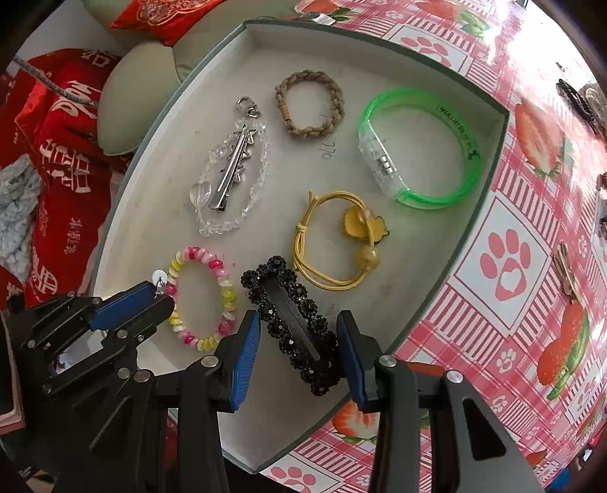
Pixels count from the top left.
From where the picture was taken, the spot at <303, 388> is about 13.5 cm away.
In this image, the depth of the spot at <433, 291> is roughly 9.1 cm.
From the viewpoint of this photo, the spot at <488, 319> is 10.7 cm away.
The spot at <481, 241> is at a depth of 10.9 cm.
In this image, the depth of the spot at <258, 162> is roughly 13.9 cm.
